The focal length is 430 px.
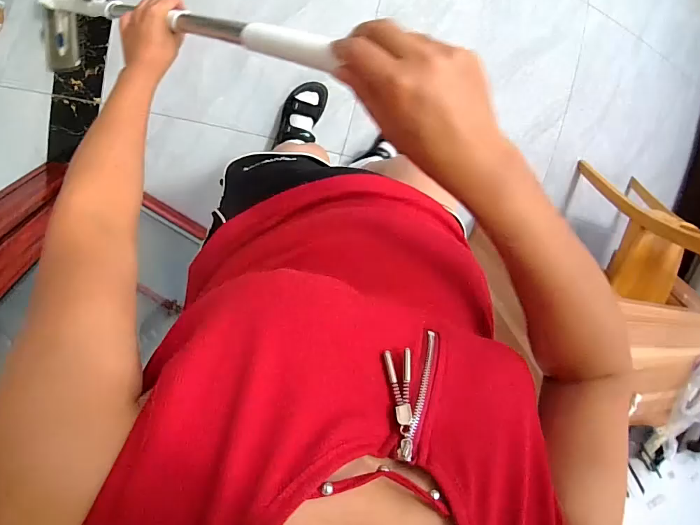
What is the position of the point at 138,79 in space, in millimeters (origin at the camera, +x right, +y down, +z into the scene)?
(-221, -195, 388)

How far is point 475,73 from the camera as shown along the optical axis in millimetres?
241

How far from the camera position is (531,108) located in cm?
137.4

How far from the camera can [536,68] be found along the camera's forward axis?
1.303 m

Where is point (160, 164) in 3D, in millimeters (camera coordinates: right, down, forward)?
(-576, -295, 1198)

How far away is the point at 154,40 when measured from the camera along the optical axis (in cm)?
41.0

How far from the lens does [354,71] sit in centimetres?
26.3

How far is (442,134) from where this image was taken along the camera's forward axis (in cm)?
24.4

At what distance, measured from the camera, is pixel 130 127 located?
1.220ft

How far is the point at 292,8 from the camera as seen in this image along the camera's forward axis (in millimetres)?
1049

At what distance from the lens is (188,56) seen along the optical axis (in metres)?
1.080
